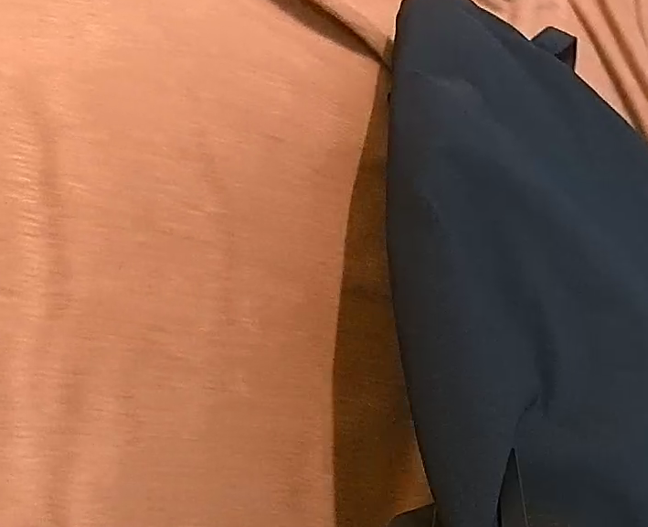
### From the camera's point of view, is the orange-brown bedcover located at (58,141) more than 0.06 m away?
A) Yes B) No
A

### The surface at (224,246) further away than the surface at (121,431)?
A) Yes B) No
A

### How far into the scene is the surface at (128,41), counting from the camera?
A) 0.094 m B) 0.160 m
B

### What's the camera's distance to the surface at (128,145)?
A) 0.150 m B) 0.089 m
A

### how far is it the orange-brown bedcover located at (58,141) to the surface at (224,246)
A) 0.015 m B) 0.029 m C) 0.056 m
C

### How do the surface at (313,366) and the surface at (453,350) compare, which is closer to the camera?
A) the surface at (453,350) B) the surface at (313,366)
A

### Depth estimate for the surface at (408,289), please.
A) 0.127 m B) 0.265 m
A

